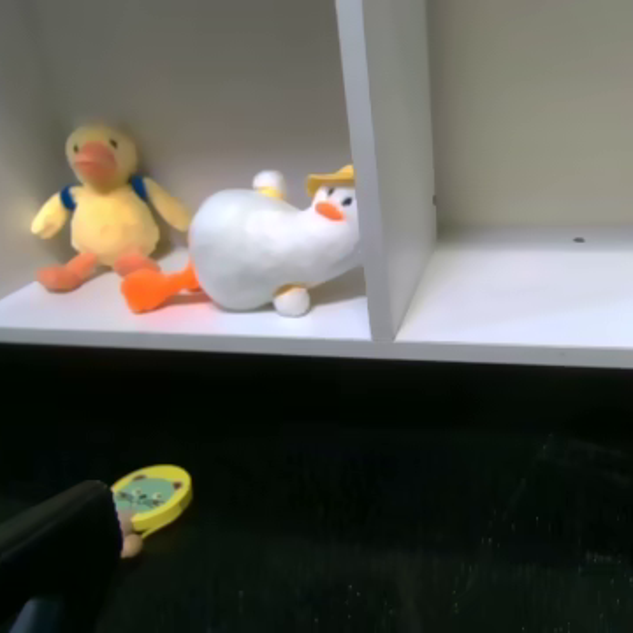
Suppose the plush duck located at 97,201 and the white plush goose located at 264,247 switched positions. On which side of the white plush goose located at 264,247 would the plush duck located at 97,201 then be, right or left?
=> right
A bar sliding in from the right side of the image would reach which one last, the plush duck located at 97,201 or the white plush goose located at 264,247?
=> the plush duck
